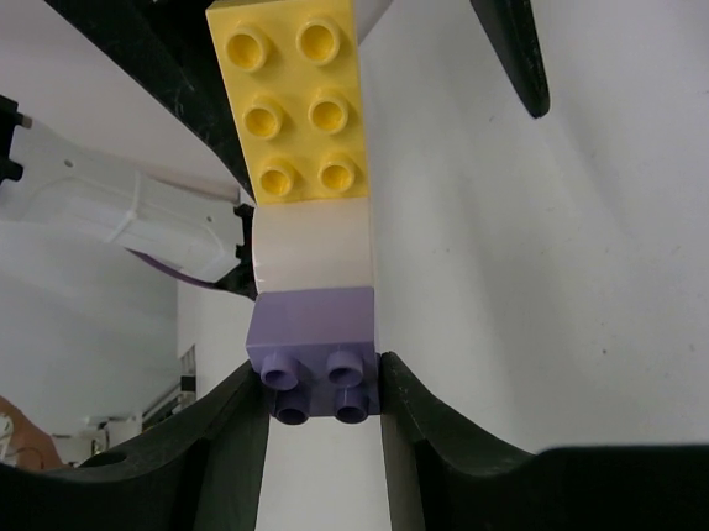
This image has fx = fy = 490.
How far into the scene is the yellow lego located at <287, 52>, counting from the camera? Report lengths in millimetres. About 106 millimetres.
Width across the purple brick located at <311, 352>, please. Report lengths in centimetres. I'd estimate 3.1 centimetres.
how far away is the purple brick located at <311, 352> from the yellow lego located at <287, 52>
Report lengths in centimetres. They're about 6.8 centimetres apart.
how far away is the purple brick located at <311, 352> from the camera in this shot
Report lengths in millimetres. Close to 119 millimetres.
